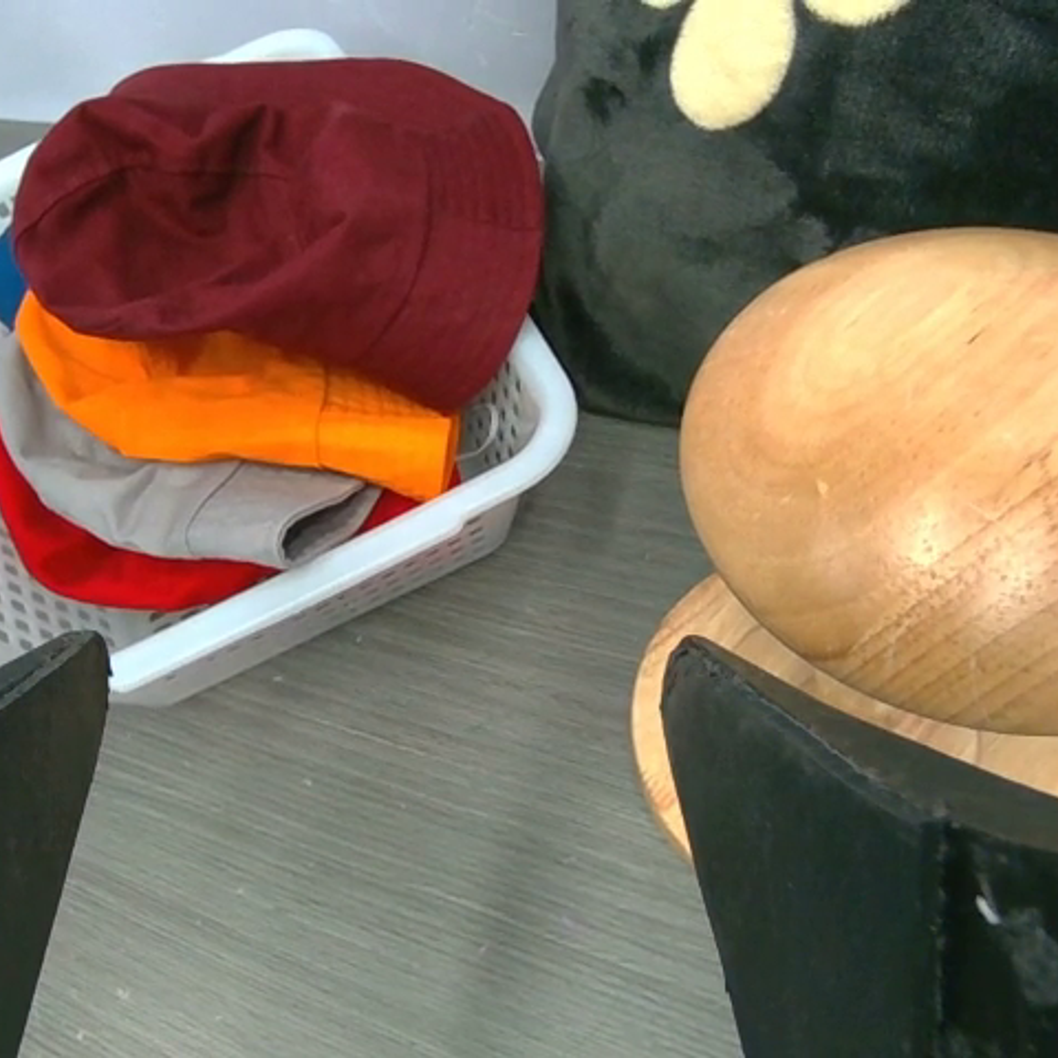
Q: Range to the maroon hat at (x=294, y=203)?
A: 0.391m
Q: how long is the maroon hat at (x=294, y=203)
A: 0.222m
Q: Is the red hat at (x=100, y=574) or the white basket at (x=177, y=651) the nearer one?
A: The white basket
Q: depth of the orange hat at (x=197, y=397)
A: 0.402m
